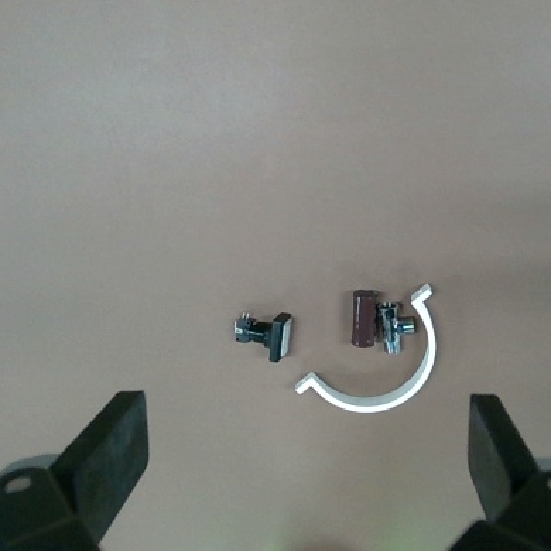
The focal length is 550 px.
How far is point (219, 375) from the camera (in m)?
0.669
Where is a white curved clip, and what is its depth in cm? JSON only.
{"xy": [355, 403], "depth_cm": 65.3}
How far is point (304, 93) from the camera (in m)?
0.615
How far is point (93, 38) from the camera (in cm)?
61.5
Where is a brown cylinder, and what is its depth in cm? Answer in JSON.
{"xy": [363, 297], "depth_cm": 62.4}
